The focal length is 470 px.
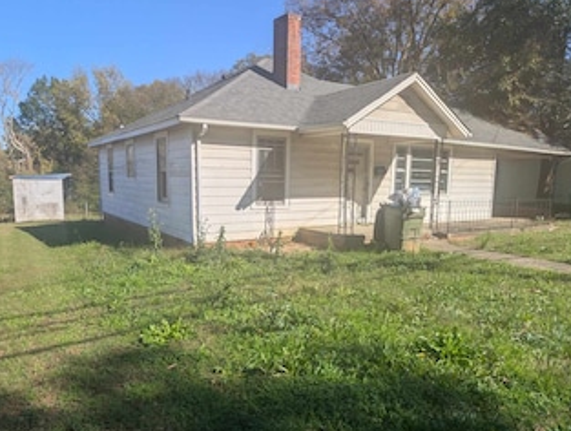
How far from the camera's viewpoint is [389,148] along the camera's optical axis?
13287mm

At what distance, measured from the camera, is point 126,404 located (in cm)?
338

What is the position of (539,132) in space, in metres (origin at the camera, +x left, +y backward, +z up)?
(-10.88, -20.56, 3.49)

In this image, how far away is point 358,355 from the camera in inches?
161

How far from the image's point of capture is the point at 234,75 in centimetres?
1342

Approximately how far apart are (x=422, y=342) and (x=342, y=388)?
1.14 meters

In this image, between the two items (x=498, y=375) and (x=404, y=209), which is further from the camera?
(x=404, y=209)

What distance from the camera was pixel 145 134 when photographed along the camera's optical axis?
12542 mm

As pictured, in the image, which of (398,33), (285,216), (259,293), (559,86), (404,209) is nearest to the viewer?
(259,293)

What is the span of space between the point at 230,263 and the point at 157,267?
125 cm

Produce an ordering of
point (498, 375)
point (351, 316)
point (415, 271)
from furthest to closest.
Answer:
1. point (415, 271)
2. point (351, 316)
3. point (498, 375)

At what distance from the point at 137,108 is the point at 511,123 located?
2906cm

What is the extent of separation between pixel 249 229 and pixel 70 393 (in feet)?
24.6

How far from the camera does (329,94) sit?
13.3 m

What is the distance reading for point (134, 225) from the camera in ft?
47.0

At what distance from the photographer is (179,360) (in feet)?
13.5

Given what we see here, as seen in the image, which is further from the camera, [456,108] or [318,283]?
[456,108]

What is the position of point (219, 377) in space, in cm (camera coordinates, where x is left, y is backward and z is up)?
(53, -376, -132)

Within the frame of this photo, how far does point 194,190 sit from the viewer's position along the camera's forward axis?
10.1 metres

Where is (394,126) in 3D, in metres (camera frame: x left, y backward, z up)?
(-2.60, -11.38, 2.06)

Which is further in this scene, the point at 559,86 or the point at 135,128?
the point at 559,86

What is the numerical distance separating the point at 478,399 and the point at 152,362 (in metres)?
2.68

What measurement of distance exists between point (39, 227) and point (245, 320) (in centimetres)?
1599
